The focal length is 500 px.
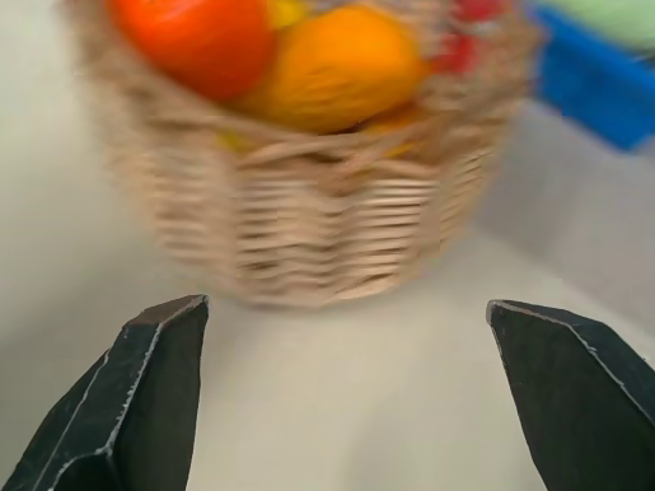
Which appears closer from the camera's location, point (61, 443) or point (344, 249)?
point (61, 443)

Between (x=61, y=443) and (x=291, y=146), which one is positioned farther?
(x=291, y=146)

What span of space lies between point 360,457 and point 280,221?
100 millimetres

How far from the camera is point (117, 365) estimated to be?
0.067m

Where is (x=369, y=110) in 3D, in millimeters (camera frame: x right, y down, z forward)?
(19, -60, 225)

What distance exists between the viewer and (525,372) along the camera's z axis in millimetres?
90

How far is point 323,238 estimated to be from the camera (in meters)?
0.199

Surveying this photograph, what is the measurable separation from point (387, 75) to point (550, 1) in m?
0.193

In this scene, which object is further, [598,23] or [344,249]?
[598,23]

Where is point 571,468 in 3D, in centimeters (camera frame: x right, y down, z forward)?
(3.7, 3.3, 7.5)

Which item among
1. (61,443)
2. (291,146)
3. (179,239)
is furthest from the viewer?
(179,239)

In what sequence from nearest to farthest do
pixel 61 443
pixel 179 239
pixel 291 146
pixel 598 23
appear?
1. pixel 61 443
2. pixel 291 146
3. pixel 179 239
4. pixel 598 23

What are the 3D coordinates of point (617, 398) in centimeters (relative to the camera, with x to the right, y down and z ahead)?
(3.8, 2.0, 6.6)

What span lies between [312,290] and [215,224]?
55 mm

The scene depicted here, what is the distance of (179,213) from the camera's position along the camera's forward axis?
20.4cm

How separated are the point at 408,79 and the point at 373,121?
0.024 metres

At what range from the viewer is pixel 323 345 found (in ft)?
0.742

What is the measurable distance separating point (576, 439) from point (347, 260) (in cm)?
14.5

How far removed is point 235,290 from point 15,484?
0.174 metres

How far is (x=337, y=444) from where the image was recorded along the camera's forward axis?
0.202m

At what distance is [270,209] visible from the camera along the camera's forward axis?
7.24 inches

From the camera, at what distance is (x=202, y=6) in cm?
18.6

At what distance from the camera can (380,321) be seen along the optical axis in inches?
9.40
